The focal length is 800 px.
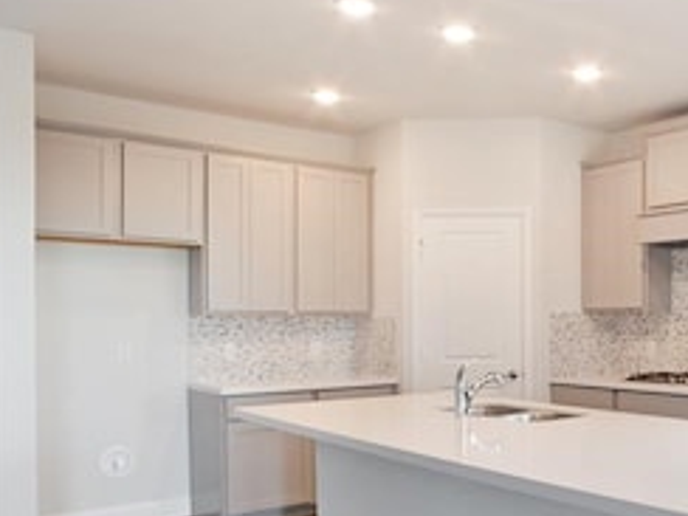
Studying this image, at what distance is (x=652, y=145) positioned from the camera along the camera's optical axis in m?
4.70

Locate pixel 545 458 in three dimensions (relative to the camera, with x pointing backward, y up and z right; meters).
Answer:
(-2.08, -0.55, 0.55)

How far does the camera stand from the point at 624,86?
437 centimetres

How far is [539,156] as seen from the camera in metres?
5.12

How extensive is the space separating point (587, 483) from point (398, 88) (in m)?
3.38

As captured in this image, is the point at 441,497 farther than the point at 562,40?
No

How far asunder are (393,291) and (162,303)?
1430 millimetres

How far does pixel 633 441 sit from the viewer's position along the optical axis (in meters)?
2.33

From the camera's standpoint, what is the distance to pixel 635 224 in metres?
4.79

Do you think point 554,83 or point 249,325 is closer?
point 554,83

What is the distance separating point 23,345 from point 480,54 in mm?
2565

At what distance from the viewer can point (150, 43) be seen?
4.29 m

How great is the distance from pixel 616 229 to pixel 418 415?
249 cm

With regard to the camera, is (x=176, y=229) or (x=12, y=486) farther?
(x=176, y=229)

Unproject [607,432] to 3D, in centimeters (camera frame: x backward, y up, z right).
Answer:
(-252, -59, 88)

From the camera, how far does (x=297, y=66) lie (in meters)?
4.47

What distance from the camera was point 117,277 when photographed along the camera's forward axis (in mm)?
5286

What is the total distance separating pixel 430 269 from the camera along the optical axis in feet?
17.2

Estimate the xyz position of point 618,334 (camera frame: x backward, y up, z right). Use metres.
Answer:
(-5.18, -0.52, 1.88)

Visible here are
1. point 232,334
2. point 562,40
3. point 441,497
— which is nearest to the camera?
point 441,497

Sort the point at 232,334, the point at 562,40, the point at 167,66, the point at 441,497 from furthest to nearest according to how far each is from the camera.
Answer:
the point at 232,334 → the point at 167,66 → the point at 562,40 → the point at 441,497

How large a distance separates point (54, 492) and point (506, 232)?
3.08m

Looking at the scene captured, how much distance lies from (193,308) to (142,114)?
1.21 m
